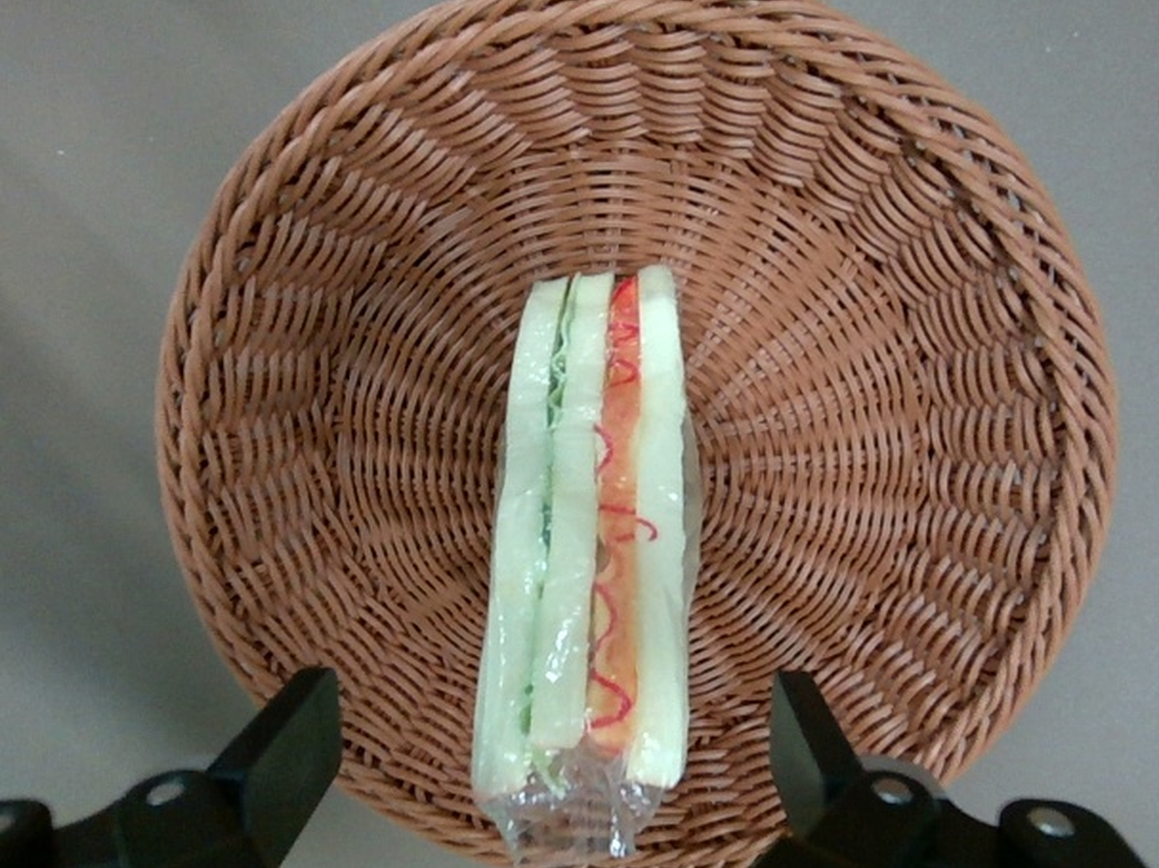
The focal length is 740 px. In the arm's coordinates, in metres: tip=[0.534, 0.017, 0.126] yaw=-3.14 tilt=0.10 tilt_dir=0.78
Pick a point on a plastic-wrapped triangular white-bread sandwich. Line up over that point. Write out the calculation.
Plastic-wrapped triangular white-bread sandwich: at (583, 552)
Where the gripper would land: (567, 657)
Gap right in the image ≈ 0.002 m
Gap up in the image ≈ 0.019 m
Image right, in the arm's axes = (cos(yaw), sin(yaw)) = (cos(-3.14), sin(-3.14)) = (-1.000, -0.002)
Image up, in the arm's axes = (-sin(yaw), cos(yaw)) = (0.002, -1.000)
Move = gap right · image right + gap up · image up = 0.002 · (-1.000, -0.002) + 0.019 · (0.002, -1.000) = (-0.002, -0.019) m
Target = tip + move = (0.534, 0.017) + (-0.002, -0.019) = (0.532, -0.002) m
Distance to move = √((-0.002)² + (-0.019)²) = 0.019 m
Lined up to begin with (within 0.02 m)? 0.019 < 0.02, so yes
